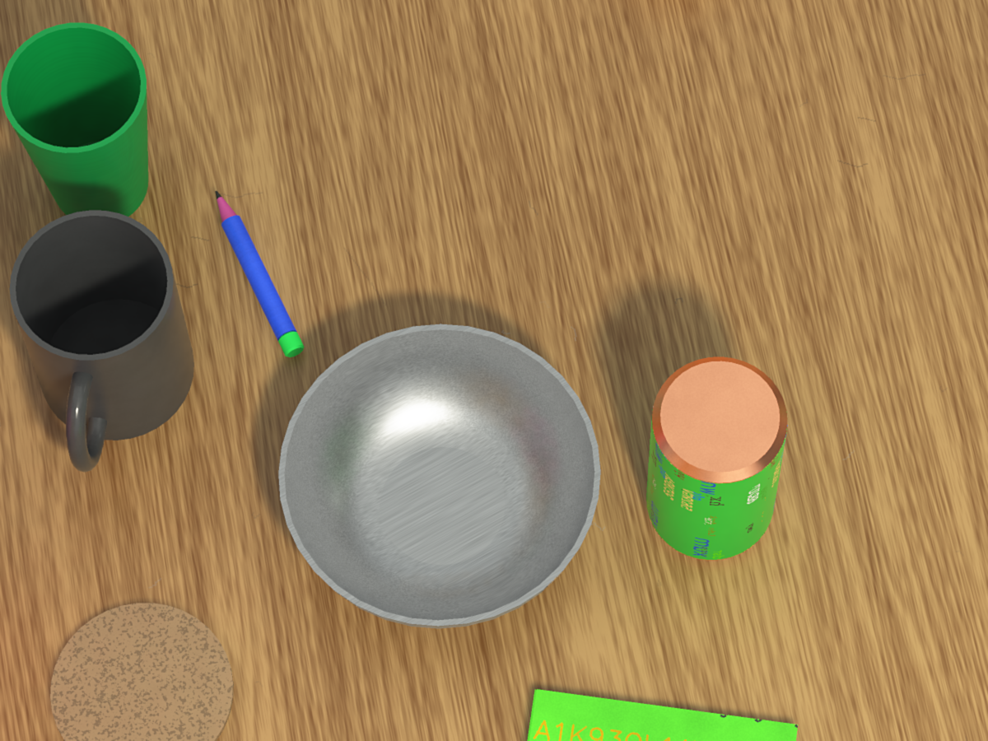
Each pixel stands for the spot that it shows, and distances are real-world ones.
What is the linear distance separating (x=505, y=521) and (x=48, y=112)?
325mm

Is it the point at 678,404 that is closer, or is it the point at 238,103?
the point at 678,404

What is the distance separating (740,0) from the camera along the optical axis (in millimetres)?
1942

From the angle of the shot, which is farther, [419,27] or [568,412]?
[419,27]

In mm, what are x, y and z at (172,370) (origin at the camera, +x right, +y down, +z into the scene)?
(-165, 0, 1812)

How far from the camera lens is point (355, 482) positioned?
1831 millimetres

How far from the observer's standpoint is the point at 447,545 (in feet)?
5.973

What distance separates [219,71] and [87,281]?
0.156 m

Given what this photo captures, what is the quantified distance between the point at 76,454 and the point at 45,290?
0.101 metres

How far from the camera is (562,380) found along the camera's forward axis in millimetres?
1801

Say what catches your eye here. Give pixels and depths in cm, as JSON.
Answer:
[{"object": "cup", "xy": [78, 109], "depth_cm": 188.1}, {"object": "marker", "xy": [259, 280], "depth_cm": 187.1}]

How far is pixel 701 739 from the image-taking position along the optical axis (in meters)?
1.773

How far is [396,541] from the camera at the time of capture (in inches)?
71.72

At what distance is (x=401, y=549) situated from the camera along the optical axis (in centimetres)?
182.0

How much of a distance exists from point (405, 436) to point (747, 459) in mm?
214

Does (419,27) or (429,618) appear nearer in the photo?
(429,618)

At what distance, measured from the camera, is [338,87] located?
1926 mm

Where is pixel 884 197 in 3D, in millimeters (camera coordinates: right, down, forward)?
(209, -93, 1895)
